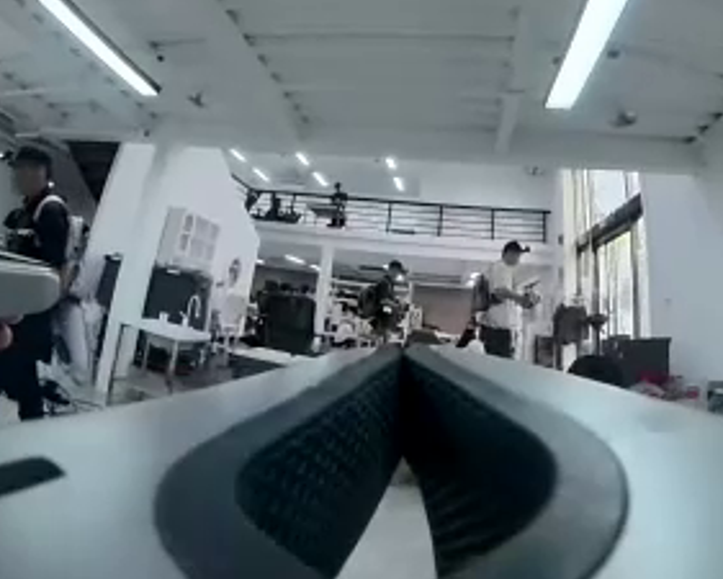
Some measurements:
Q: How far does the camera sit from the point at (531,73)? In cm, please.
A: Approximately 222.0 centimeters.
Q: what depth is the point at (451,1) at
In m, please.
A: Approximately 1.689 meters.
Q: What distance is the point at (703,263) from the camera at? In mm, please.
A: Approximately 2853 millimeters.
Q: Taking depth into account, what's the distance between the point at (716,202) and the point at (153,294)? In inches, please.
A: Approximately 217.0 inches.
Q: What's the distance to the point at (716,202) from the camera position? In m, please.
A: Approximately 2.564 meters.
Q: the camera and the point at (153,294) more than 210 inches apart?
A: No.
